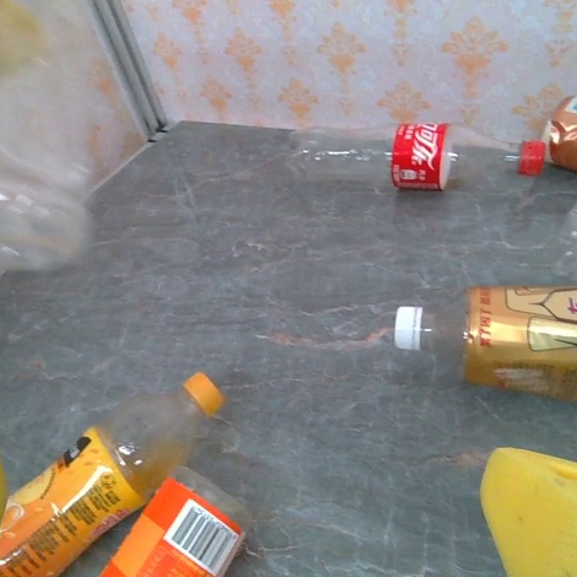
Q1. Would a straight-line move of 10 cm from the gripper's fingertips be too short to reach the orange-labelled bottle @ (170, 540)? (yes/no)
A1. yes

Q2. which way from the gripper is the orange-capped bottle @ (102, 473) in the image, left or right?
A2. left

Q3. As seen in this image, should the gripper go down or up to line up with the orange-capped bottle @ (102, 473)?
A3. down

